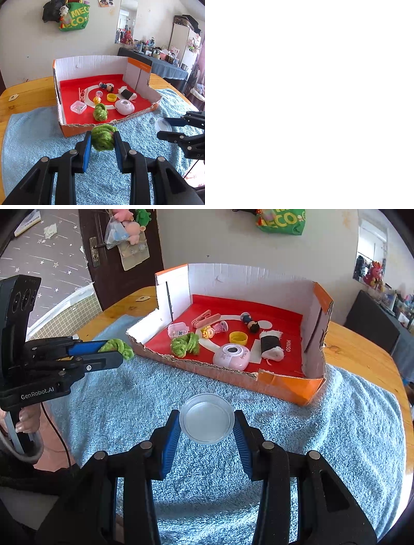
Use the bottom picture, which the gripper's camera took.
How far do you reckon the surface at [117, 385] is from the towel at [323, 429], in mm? 287 millimeters.
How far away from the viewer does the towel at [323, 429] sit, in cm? 14.0 centimeters.
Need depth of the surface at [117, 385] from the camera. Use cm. 21.6 centimeters.
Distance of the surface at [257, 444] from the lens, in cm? 7.8 centimeters.
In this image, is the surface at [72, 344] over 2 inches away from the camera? Yes.
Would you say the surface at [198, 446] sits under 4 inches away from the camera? No.
